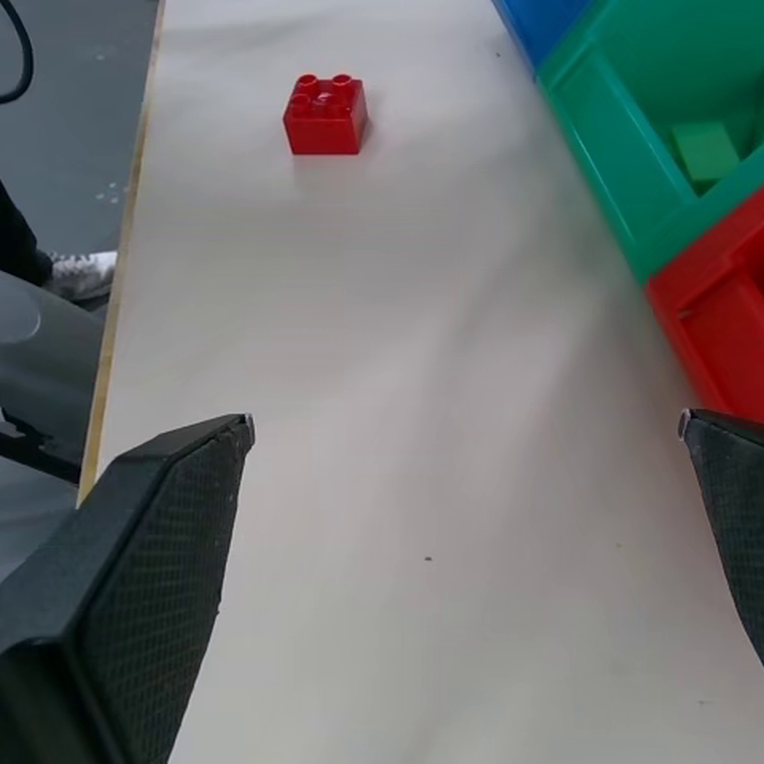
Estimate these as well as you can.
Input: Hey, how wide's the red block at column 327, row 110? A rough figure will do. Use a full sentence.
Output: The breadth of the red block at column 327, row 110 is about 37 mm.
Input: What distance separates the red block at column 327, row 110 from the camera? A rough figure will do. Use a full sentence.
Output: The distance between the camera and the red block at column 327, row 110 comes out to 276 mm.
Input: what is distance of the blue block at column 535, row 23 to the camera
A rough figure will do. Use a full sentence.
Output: The distance between the camera and the blue block at column 535, row 23 comes out to 274 mm.
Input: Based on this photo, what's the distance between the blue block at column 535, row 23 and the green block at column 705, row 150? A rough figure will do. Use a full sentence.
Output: The real-world distance between the blue block at column 535, row 23 and the green block at column 705, row 150 is approximately 102 mm.
